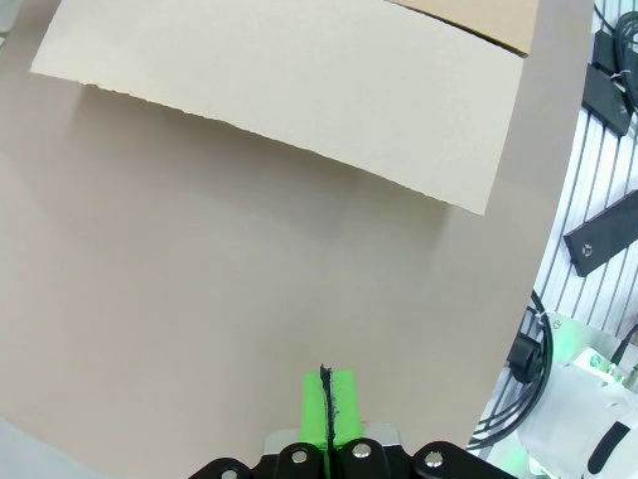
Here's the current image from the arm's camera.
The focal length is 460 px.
point (x=101, y=5) z-depth (centimeters) = 28.6
point (x=431, y=401) distance from lens (centimeters) = 39.4
point (x=498, y=127) observed depth (centimeters) = 28.2
spatial distance point (x=301, y=264) to point (x=431, y=401) (centimeters) = 17.5
point (x=168, y=114) z distance from camera (centimeters) = 38.7
point (x=636, y=441) depth (from camera) (centimeters) = 32.6
